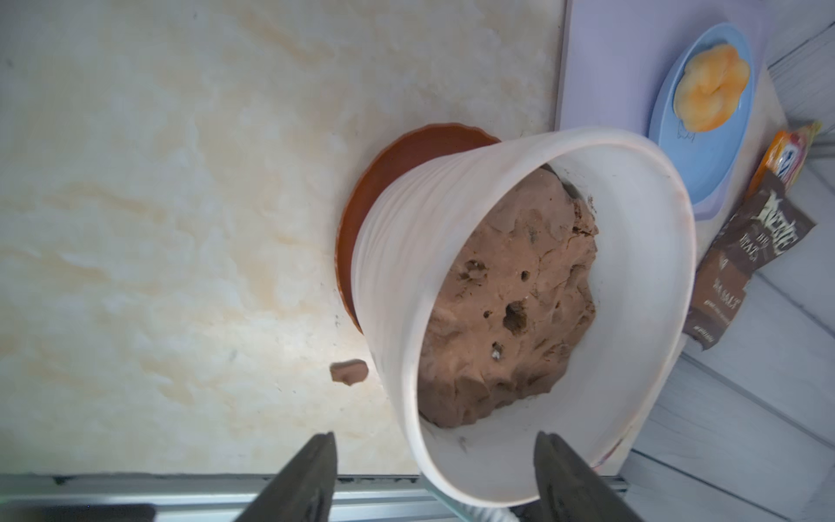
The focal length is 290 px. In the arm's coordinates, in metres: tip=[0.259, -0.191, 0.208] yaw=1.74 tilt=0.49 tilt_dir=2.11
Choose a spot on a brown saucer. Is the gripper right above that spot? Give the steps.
Brown saucer: pixel (375, 189)
Spot straight below the gripper: (398, 392)
Error right in the picture ≈ 0.039 m (measured in the arm's xy plane; from this camera angle, the point appears left of the landing spot)
Error up in the picture ≈ 0.068 m
Picture right, in the arm's axes = (cos(yaw), sin(yaw)) = (cos(1.74), sin(1.74)) = (-0.168, 0.986)
Picture up, in the arm's axes = (-sin(yaw), cos(yaw)) = (-0.986, -0.168)
Move = error right × picture right + error up × picture up = 0.039 × (-0.168, 0.986) + 0.068 × (-0.986, -0.168) = (-0.074, 0.027) m
New position = tip + move = (0.259, -0.191) + (-0.074, 0.027) = (0.185, -0.164) m
Length of the move = √((-0.074)² + 0.027²) = 0.079 m
Lined up (within 0.02 m)? 0.079 ≥ 0.02, so no
